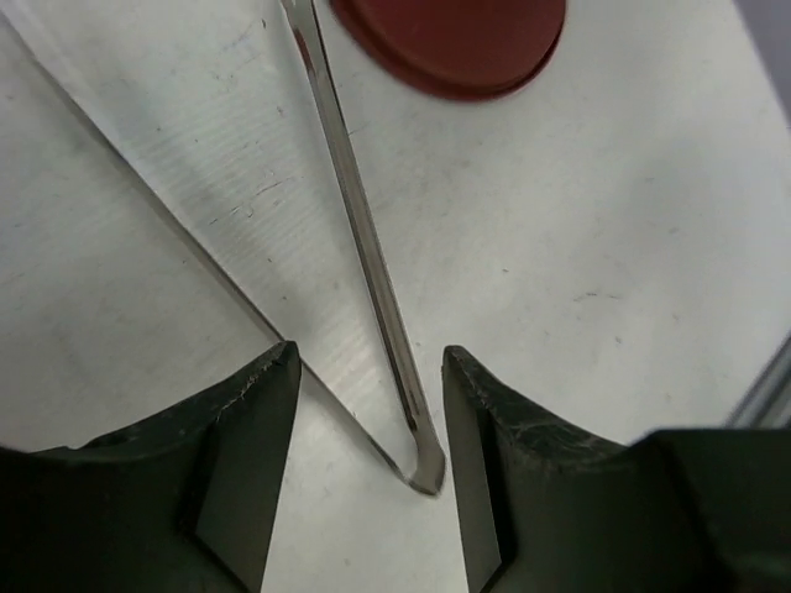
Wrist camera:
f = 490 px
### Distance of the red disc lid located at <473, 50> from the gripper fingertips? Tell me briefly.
The red disc lid located at <473, 50> is located 171 mm from the end effector's fingertips.

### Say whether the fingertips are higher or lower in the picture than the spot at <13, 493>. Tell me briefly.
The fingertips are higher in the picture.

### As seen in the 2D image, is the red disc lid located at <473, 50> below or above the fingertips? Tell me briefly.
The red disc lid located at <473, 50> appears above the fingertips in the 2D image.

